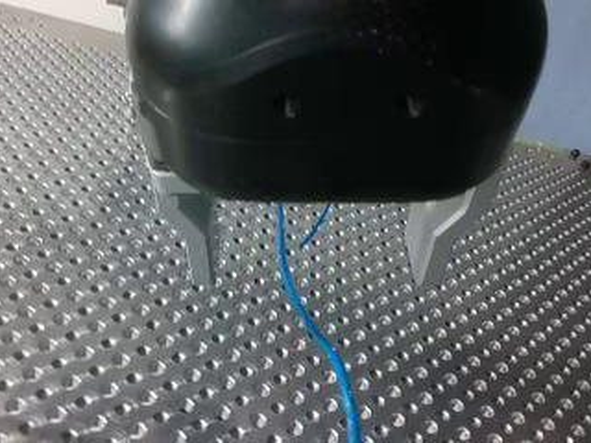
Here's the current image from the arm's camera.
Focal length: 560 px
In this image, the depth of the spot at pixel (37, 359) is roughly 11.6 in.
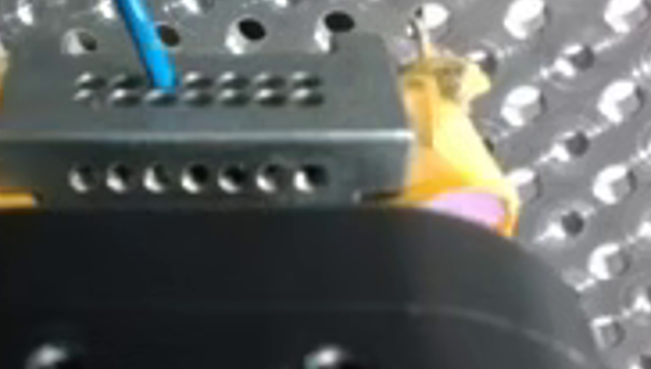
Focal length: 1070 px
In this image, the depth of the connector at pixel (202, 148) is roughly 4.7 in.
